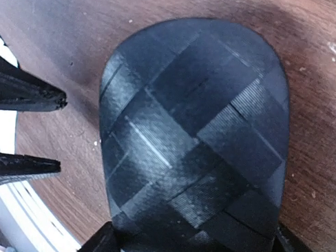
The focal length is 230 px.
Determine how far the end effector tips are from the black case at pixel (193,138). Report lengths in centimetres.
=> It's 5.7 centimetres.
